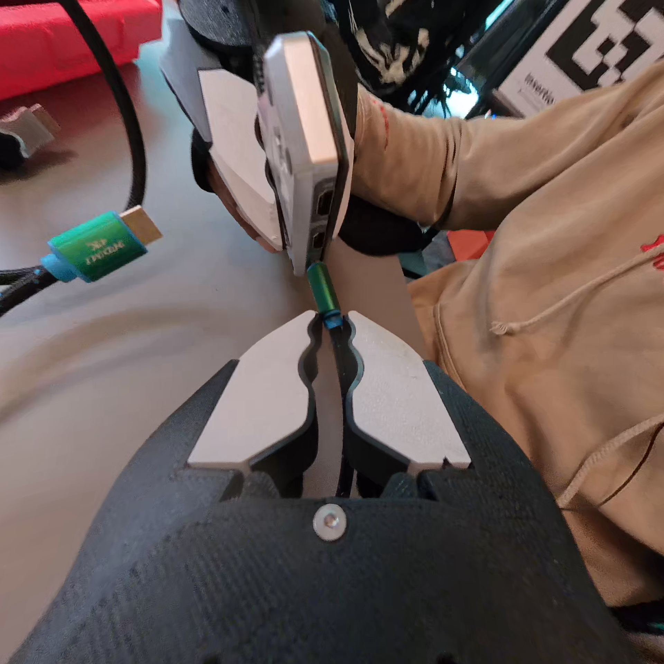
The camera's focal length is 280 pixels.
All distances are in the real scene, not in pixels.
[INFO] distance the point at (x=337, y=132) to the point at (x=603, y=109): 370 mm
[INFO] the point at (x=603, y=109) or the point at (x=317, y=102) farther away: the point at (x=603, y=109)
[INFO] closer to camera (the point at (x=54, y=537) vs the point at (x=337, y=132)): the point at (x=337, y=132)
